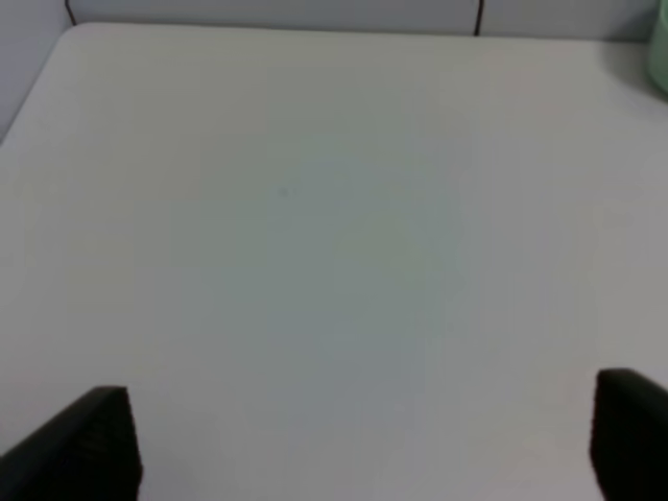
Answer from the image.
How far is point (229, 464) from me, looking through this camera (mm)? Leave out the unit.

348

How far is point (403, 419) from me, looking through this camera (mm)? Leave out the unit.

367

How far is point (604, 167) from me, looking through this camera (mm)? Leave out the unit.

507

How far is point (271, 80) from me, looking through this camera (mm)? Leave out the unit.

573

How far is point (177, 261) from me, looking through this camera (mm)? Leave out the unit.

439

